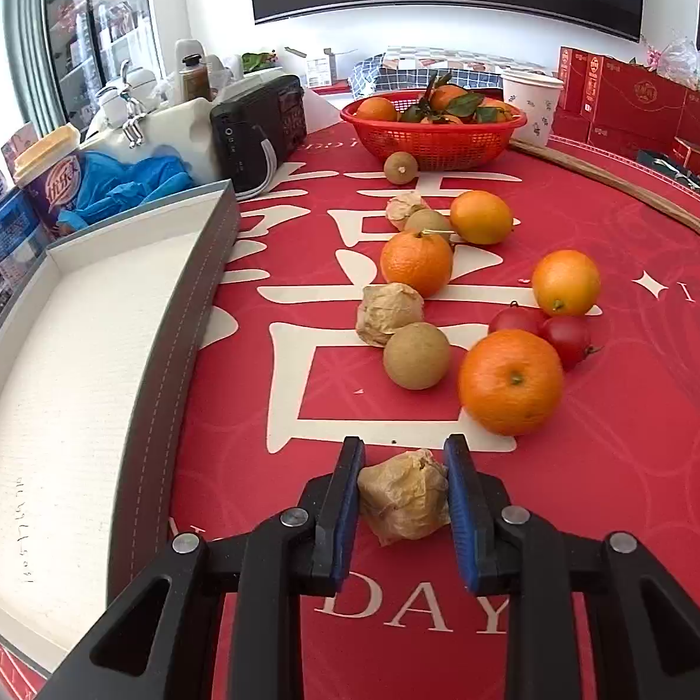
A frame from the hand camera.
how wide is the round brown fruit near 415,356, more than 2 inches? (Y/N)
N
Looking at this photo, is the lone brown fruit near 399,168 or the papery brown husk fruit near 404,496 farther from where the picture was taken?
The lone brown fruit
